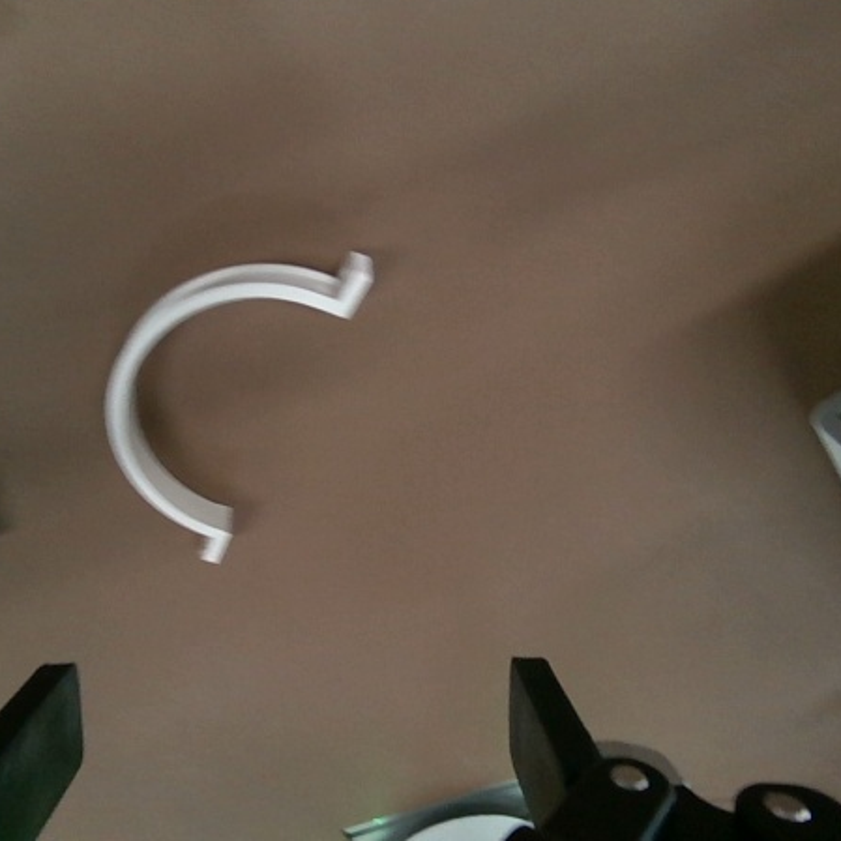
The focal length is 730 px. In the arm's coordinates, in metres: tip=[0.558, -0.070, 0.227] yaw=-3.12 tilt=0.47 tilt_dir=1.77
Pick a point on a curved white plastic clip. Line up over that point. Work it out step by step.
Curved white plastic clip: at (304, 287)
Spot straight below the gripper: (281, 296)
Offset right in the image ≈ 0.011 m
Offset up in the image ≈ 0.004 m
Image right, in the arm's axes = (cos(yaw), sin(yaw)) = (cos(-3.12), sin(-3.12)) = (-1.000, -0.022)
Image up, in the arm's axes = (-sin(yaw), cos(yaw)) = (0.022, -1.000)
Move = offset right × image right + offset up × image up = 0.011 × (-1.000, -0.022) + 0.004 × (0.022, -1.000) = (-0.011, -0.004) m
New position = tip + move = (0.558, -0.070) + (-0.011, -0.004) = (0.547, -0.074) m
Distance to move = √((-0.011)² + (-0.004)²) = 0.012 m
Lined up already (within 0.02 m)? 0.012 < 0.02, so yes
